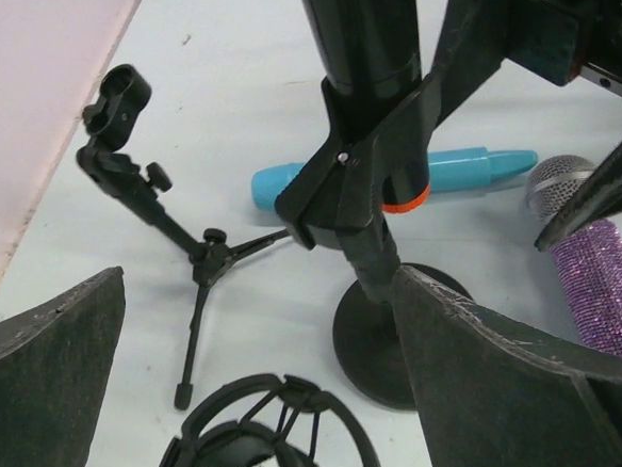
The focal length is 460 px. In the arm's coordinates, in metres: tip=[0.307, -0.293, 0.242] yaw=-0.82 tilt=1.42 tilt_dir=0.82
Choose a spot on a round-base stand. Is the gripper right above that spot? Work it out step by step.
Round-base stand: pixel (364, 333)
Spot straight below the gripper: (379, 394)
Gap right in the image ~ -0.006 m
Gap up in the image ~ 0.045 m
Image right, in the arm's axes = (cos(yaw), sin(yaw)) = (cos(-0.82), sin(-0.82)) = (0.682, -0.731)
Image up, in the arm's axes = (-sin(yaw), cos(yaw)) = (0.731, 0.682)
Move = gap right * image right + gap up * image up = -0.006 * (0.682, -0.731) + 0.045 * (0.731, 0.682) = (0.029, 0.035) m
Goal = tip + move = (0.307, -0.293) + (0.029, 0.035) = (0.336, -0.258) m
Distance to move = sqrt(0.029**2 + 0.035**2) = 0.045 m
Lined up (within 0.02 m)? 0.045 >= 0.02, so no
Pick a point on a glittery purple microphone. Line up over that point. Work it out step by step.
Glittery purple microphone: pixel (603, 292)
Spot straight below the gripper: (379, 394)
Gap right in the image ~ 0.149 m
Gap up in the image ~ 0.047 m
Image right, in the arm's axes = (cos(yaw), sin(yaw)) = (cos(-0.82), sin(-0.82)) = (0.682, -0.731)
Image up, in the arm's axes = (-sin(yaw), cos(yaw)) = (0.731, 0.682)
Move = gap right * image right + gap up * image up = 0.149 * (0.682, -0.731) + 0.047 * (0.731, 0.682) = (0.136, -0.077) m
Goal = tip + move = (0.307, -0.293) + (0.136, -0.077) = (0.443, -0.370) m
Distance to move = sqrt(0.136**2 + (-0.077)**2) = 0.156 m
Lined up to begin with (within 0.02 m)? 0.156 >= 0.02, so no
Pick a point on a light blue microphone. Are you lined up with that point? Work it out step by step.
Light blue microphone: pixel (468, 167)
Spot straight below the gripper: (379, 394)
Gap right in the image ~ 0.095 m
Gap up in the image ~ 0.165 m
Image right, in the arm's axes = (cos(yaw), sin(yaw)) = (cos(-0.82), sin(-0.82)) = (0.682, -0.731)
Image up, in the arm's axes = (-sin(yaw), cos(yaw)) = (0.731, 0.682)
Move = gap right * image right + gap up * image up = 0.095 * (0.682, -0.731) + 0.165 * (0.731, 0.682) = (0.185, 0.043) m
Goal = tip + move = (0.307, -0.293) + (0.185, 0.043) = (0.492, -0.250) m
Distance to move = sqrt(0.185**2 + 0.043**2) = 0.190 m
Lined up (within 0.02 m)? 0.190 >= 0.02, so no
